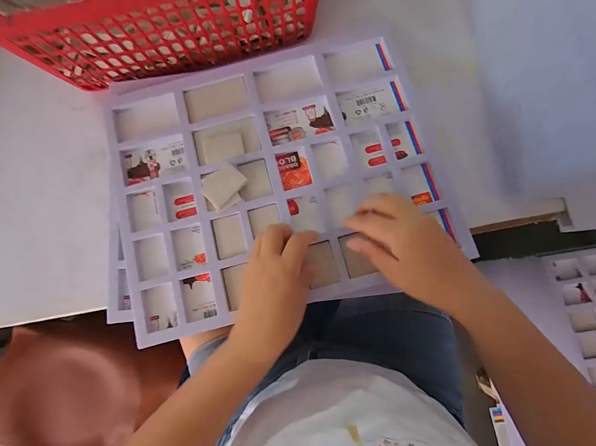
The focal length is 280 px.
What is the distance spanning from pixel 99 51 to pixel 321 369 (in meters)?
0.502

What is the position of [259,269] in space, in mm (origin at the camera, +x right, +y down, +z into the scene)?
(-40, 48, 295)

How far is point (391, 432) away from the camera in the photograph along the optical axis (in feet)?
0.731

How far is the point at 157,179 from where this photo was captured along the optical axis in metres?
0.390

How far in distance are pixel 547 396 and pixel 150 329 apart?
1.414 feet

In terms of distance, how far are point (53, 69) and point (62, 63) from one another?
0.025m

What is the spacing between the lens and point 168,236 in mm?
368

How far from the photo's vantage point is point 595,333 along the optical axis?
57.4 centimetres

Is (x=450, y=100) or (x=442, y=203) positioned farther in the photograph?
(x=450, y=100)

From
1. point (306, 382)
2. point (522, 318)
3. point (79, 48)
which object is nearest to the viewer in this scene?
point (522, 318)

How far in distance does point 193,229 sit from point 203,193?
52 mm

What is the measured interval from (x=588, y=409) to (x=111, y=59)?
667 millimetres

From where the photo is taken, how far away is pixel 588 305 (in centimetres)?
58.6

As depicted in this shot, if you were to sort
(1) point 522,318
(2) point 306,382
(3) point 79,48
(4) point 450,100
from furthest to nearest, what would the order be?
(4) point 450,100
(3) point 79,48
(2) point 306,382
(1) point 522,318

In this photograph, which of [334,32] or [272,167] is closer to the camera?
[272,167]

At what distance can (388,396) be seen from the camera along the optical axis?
27.8 cm

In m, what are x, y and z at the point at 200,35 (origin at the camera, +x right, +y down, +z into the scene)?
(-0.136, -0.261, 0.392)

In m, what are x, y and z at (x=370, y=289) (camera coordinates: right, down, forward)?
(0.087, 0.079, 0.339)

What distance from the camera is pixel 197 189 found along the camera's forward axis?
0.376 metres

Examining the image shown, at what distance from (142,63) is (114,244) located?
0.879ft

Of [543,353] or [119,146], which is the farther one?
[119,146]

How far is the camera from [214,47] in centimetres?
42.5

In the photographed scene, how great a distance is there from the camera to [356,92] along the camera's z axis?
1.325 feet
